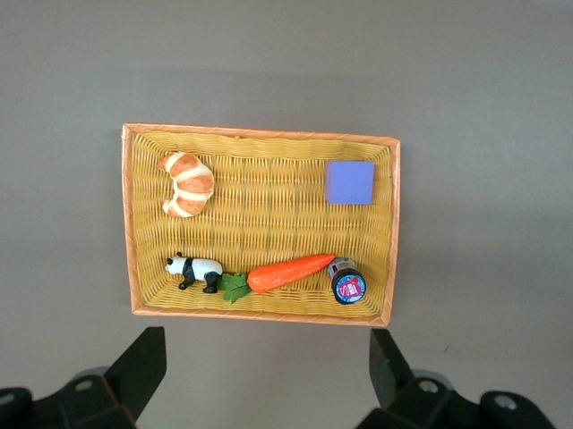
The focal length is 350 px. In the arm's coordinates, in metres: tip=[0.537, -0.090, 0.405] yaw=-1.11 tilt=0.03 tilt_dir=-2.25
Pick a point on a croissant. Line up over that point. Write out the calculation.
Croissant: pixel (193, 182)
Spot straight below the gripper: (280, 228)
Error right in the image ≈ -0.123 m
Error up in the image ≈ 0.077 m
Image right, in the arm's axes = (cos(yaw), sin(yaw)) = (cos(-1.11), sin(-1.11)) = (0.445, -0.896)
Image up, in the arm's axes = (-sin(yaw), cos(yaw)) = (0.896, 0.445)
Move = error right × image right + error up × image up = -0.123 × (0.445, -0.896) + 0.077 × (0.896, 0.445) = (0.014, 0.144) m
Goal = tip + move = (0.537, -0.090) + (0.014, 0.144) = (0.551, 0.054) m
Distance to move = √(0.014² + 0.144²) = 0.145 m
Lined up to begin with (within 0.02 m)? 0.145 ≥ 0.02, so no
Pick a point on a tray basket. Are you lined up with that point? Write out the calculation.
Tray basket: pixel (267, 214)
Spot straight below the gripper: (280, 228)
Error right in the image ≈ -0.021 m
Error up in the image ≈ 0.021 m
Image right, in the arm's axes = (cos(yaw), sin(yaw)) = (cos(-1.11), sin(-1.11)) = (0.445, -0.896)
Image up, in the arm's axes = (-sin(yaw), cos(yaw)) = (0.896, 0.445)
Move = error right × image right + error up × image up = -0.021 × (0.445, -0.896) + 0.021 × (0.896, 0.445) = (0.009, 0.028) m
Goal = tip + move = (0.537, -0.090) + (0.009, 0.028) = (0.546, -0.062) m
Distance to move = √(0.009² + 0.028²) = 0.029 m
Lined up (within 0.02 m)? 0.029 ≥ 0.02, so no
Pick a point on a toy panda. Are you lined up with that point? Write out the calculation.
Toy panda: pixel (195, 268)
Spot straight below the gripper: (280, 228)
Error right in the image ≈ -0.134 m
Error up in the image ≈ -0.059 m
Image right, in the arm's axes = (cos(yaw), sin(yaw)) = (cos(-1.11), sin(-1.11)) = (0.445, -0.896)
Image up, in the arm's axes = (-sin(yaw), cos(yaw)) = (0.896, 0.445)
Move = error right × image right + error up × image up = -0.134 × (0.445, -0.896) + (-0.059) × (0.896, 0.445) = (-0.112, 0.094) m
Goal = tip + move = (0.537, -0.090) + (-0.112, 0.094) = (0.425, 0.004) m
Distance to move = √((-0.112)² + 0.094²) = 0.146 m
Lined up (within 0.02 m)? 0.146 ≥ 0.02, so no
